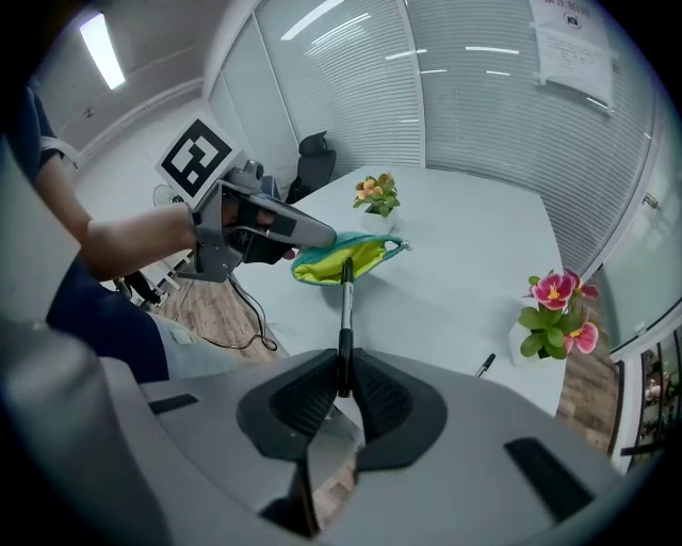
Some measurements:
Seen from the camera, of the pencil pouch at pixel column 368, row 255 and the spot at pixel column 388, row 341 the further one is the spot at pixel column 388, row 341.
Measured point to point, the spot at pixel column 244, row 185 and the pencil pouch at pixel column 368, row 255 are 15.9 centimetres apart.
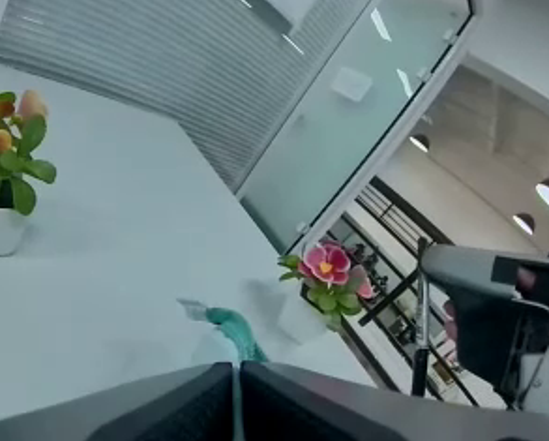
Seen from the camera, of the spot at pixel column 276, row 267 and the spot at pixel column 291, row 145 the further one is the spot at pixel column 291, row 145.
Measured point to point, the spot at pixel column 405, row 76 and the spot at pixel column 276, row 267 are 194.9 centimetres apart.
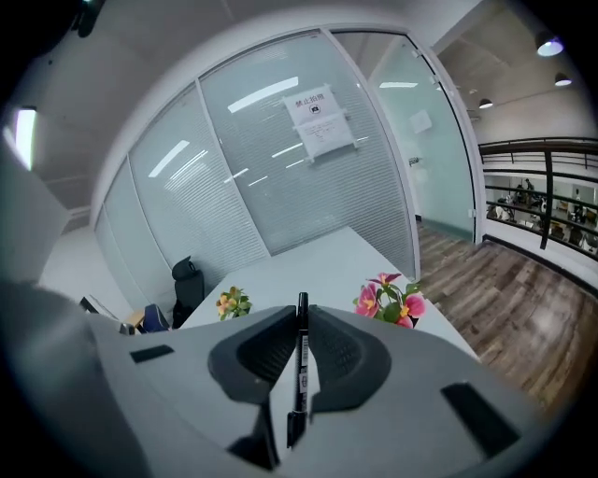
Seen from the camera, of the spot at pixel column 192, row 147 and the spot at pixel column 208, row 317 the further one is the spot at pixel column 192, row 147.
Measured point to point, the spot at pixel column 254, row 185 and the spot at pixel column 192, row 147 are 61.4 centimetres apart.
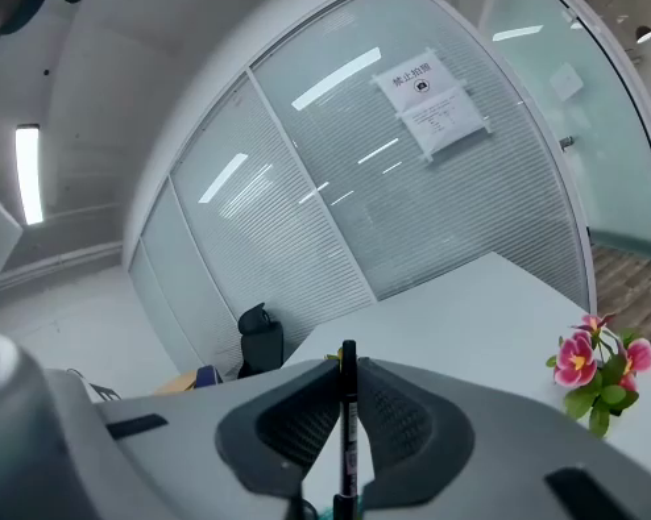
Seen from the camera, of the black pen at pixel column 347, row 435 and the spot at pixel column 193, row 324 the further one is the spot at pixel column 193, row 324.
Measured point to point, the black pen at pixel column 347, row 435 and the spot at pixel column 220, row 263 are 151.9 centimetres apart.
